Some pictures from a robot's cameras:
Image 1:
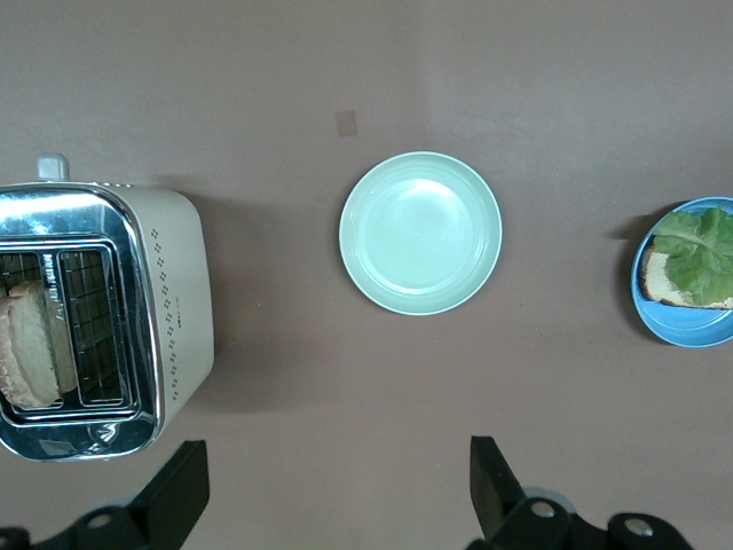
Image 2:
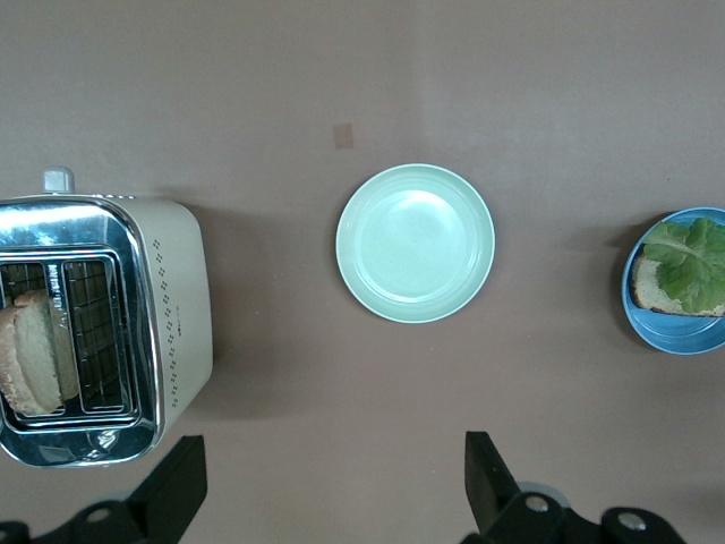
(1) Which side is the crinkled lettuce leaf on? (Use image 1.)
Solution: right
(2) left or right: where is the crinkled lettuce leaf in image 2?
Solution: right
